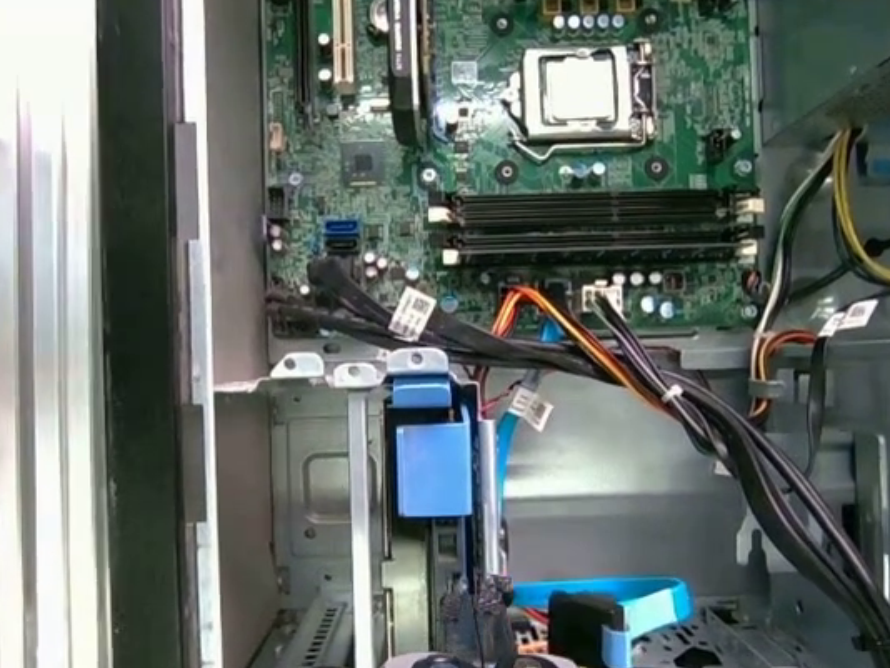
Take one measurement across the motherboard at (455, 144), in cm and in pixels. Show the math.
Physical size ≈ 24.3 cm
Edge pixels: (267, 144), (755, 144)
Size in the image = 755 - 267 = 488 px
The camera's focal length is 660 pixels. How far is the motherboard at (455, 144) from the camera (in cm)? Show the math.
Depth = focal length × physical size / size in the image = 660 × 24.3 / 488 = 32.9 cm
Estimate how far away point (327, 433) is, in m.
0.342
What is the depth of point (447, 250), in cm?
30.6
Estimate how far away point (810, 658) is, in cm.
28.8
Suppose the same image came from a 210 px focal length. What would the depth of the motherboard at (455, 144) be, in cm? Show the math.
Depth = focal length × physical size / size in the image = 210 × 24.3 / 488 = 10.5 cm
